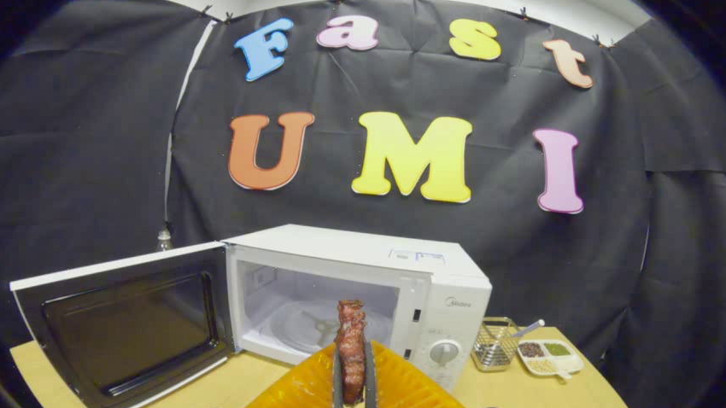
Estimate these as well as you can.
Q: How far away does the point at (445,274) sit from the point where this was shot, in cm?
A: About 34.4 cm
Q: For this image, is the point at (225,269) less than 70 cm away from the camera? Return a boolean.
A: True
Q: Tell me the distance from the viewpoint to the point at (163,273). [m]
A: About 0.293 m
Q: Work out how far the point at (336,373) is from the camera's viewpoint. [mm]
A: About 98 mm
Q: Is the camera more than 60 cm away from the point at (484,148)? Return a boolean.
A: True
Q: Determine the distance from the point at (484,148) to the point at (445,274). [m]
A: About 0.582 m
